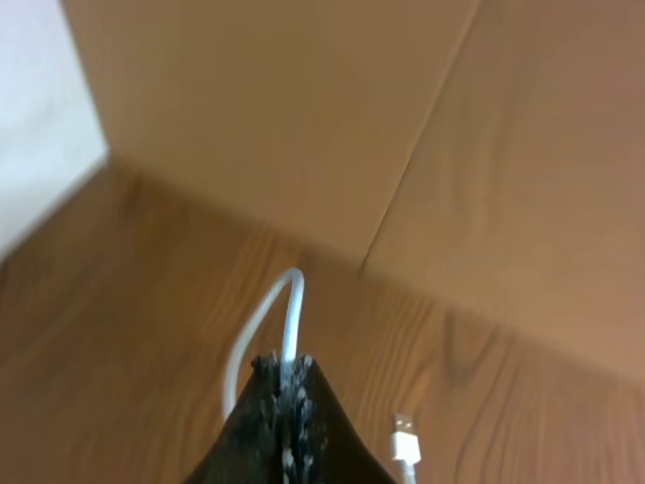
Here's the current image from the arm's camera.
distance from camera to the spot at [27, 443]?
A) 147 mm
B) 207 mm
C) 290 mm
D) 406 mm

D) 406 mm

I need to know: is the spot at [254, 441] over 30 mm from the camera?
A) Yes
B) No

A) Yes

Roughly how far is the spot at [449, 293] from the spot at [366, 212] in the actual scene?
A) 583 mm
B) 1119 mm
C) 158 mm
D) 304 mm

C) 158 mm

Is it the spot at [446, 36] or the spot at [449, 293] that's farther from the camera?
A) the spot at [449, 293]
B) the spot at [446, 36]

A) the spot at [449, 293]

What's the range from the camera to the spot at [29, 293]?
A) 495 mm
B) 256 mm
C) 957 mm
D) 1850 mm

A) 495 mm

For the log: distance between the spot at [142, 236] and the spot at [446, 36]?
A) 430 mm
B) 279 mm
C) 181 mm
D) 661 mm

A) 430 mm

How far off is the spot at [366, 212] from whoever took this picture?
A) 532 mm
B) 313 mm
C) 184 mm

A) 532 mm

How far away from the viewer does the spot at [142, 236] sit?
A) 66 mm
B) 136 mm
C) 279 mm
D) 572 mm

D) 572 mm

